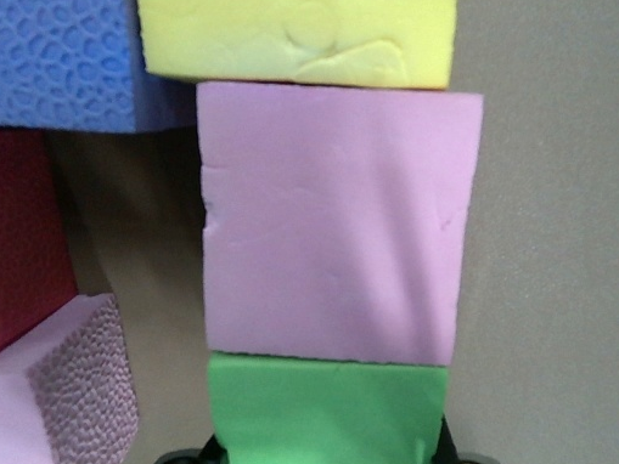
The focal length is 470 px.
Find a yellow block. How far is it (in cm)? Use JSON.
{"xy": [297, 21], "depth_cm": 9.0}
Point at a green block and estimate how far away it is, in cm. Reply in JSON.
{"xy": [327, 446], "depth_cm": 11.9}
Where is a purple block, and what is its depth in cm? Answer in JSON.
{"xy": [337, 222], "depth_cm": 10.1}
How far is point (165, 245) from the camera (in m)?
0.17
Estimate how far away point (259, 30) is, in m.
0.09
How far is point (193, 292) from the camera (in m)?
0.17
